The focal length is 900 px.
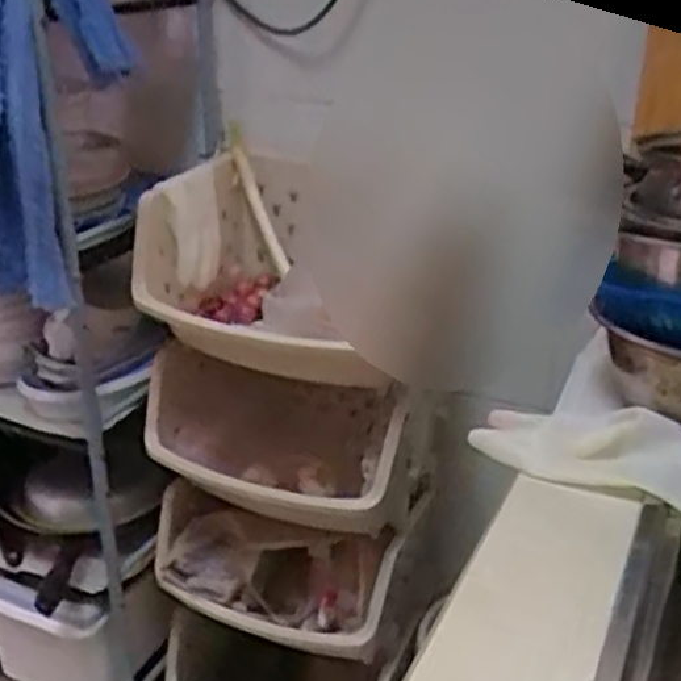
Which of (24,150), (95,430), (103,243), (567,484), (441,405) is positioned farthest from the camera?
(103,243)

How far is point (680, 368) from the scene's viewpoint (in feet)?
2.426

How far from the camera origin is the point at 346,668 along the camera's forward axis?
1.245 m

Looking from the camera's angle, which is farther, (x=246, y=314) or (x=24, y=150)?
(x=246, y=314)

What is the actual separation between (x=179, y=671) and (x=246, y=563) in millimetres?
247

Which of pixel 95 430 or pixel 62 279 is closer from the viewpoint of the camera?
pixel 62 279

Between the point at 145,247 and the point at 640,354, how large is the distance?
0.685 m

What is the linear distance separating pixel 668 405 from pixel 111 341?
83.8 centimetres

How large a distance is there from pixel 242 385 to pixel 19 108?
1.586 feet

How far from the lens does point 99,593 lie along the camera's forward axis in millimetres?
1364

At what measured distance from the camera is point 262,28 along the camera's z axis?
1503 millimetres

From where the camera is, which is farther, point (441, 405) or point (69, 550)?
point (69, 550)

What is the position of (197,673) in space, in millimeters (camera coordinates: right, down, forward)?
(-214, 502, 1370)

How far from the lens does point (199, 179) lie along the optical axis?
1.330m

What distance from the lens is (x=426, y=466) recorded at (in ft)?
4.154

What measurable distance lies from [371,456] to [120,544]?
0.422 m

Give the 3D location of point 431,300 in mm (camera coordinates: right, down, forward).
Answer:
(120, -53, 1184)

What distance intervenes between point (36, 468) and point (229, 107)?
67.0cm

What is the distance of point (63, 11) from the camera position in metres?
1.054

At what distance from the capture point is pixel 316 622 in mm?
1242

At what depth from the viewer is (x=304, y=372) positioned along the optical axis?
1.095m

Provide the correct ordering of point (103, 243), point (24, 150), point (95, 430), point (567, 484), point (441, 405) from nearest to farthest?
point (567, 484) → point (24, 150) → point (441, 405) → point (95, 430) → point (103, 243)

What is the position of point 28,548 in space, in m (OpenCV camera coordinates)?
(-0.468, 0.313, 1.371)
